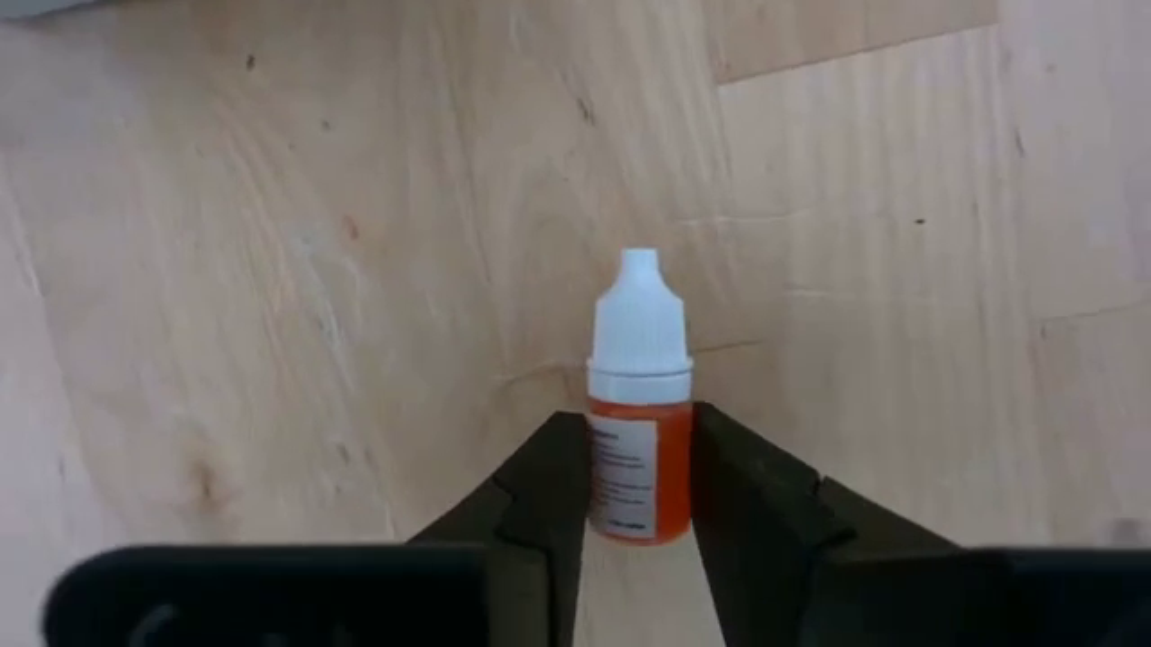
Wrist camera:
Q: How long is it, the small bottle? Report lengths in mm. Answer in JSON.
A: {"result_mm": 47}
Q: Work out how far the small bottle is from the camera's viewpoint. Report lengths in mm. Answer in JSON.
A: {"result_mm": 90}
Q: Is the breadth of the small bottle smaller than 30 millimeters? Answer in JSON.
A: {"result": true}
